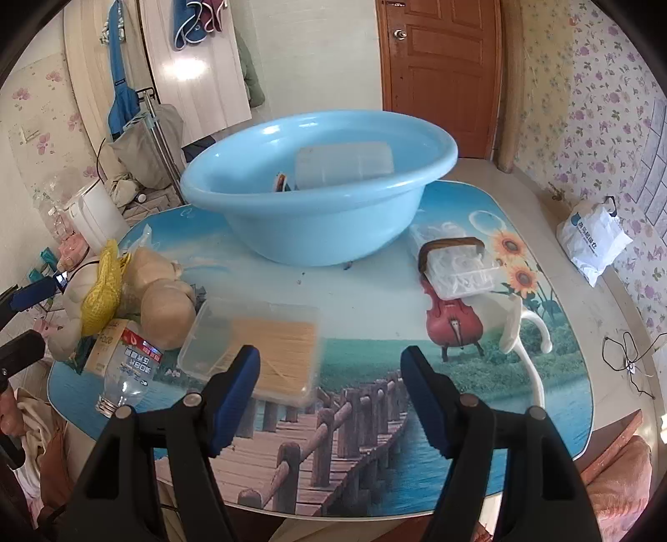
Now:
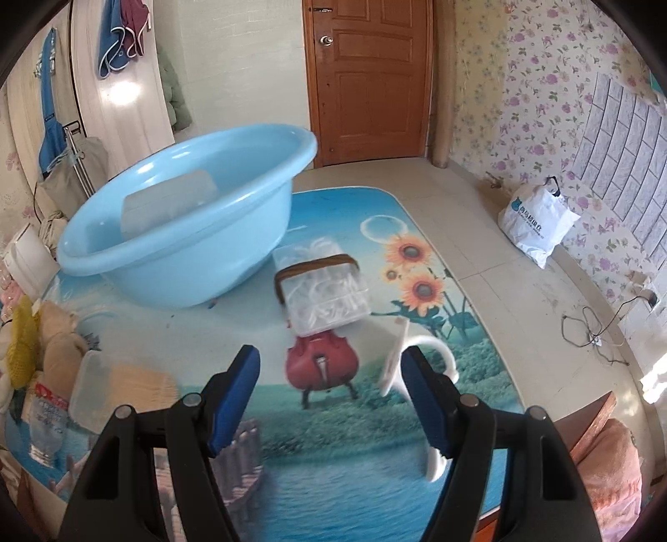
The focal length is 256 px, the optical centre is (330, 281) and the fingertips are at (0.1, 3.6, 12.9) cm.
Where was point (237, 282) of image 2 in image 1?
[378, 249]
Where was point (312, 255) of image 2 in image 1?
[446, 234]
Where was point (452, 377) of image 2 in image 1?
[548, 347]
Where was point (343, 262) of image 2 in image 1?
[475, 243]
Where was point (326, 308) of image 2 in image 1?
[465, 278]
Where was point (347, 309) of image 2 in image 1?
[478, 282]
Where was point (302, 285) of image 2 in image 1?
[442, 258]
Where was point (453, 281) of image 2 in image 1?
[543, 275]
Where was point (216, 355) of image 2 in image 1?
[358, 312]
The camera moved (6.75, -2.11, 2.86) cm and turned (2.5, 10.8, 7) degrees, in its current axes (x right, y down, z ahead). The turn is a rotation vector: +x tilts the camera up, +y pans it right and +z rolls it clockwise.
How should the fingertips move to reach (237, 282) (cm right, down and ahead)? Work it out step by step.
Same point in image 1: (378, 249)
Lens distortion: small
Corrected for the turn = (378, 249) rotated by (-2.5, -10.8, -7) degrees = (326, 258)
Shift in x = 326 - 237 = 89 px
Pixels from centre = 326 - 330 = -4 px
Depth = (focal length * move right - pixels from centre * move ahead) / shift = (256 * 6.75 - (-4) * 2.86) / 89 = (1728 - (-11.44)) / 89 = 1739.44 / 89 = 19.5 cm
Right of the camera: about -7.4 cm
Down from the camera: about 0.1 cm
From the fingertips = (right, down, depth) - fingertips = (-7.4, 0.1, 19.5) - (0.1, 3.6, 12.9) = (-7.5, -3.5, 6.6) cm
Would the fingertips close on that exact spot? no
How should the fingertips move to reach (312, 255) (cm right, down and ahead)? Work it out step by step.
Same point in image 1: (446, 234)
Lens distortion: too large to triangulate
Depth by eye: about 18.3 cm
Right of the camera = (x - centre x) * depth / focal length = (312 - 330) * 18.3 / 256 = -1.3 cm
Down from the camera = (y - centre y) * depth / focal length = (255 - 281) * 18.3 / 256 = -1.9 cm
From the fingertips = (right, down, depth) - fingertips = (-1.3, -1.9, 18.3) - (0.1, 3.6, 12.9) = (-1.4, -5.5, 5.4) cm
Would the fingertips close on that exact spot? no
